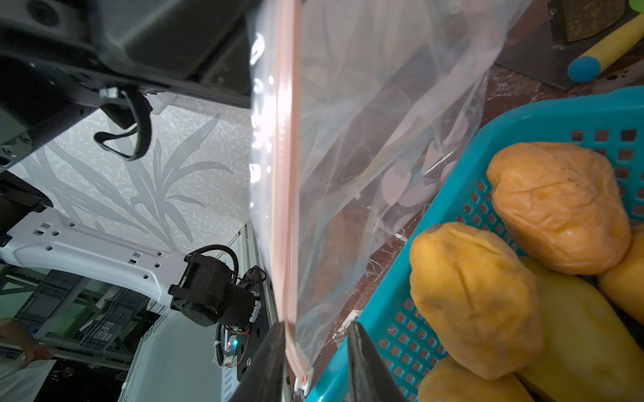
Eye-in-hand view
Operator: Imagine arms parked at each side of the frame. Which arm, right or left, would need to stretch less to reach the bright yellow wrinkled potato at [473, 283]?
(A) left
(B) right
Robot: B
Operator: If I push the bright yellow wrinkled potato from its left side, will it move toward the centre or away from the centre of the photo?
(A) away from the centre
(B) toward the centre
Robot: A
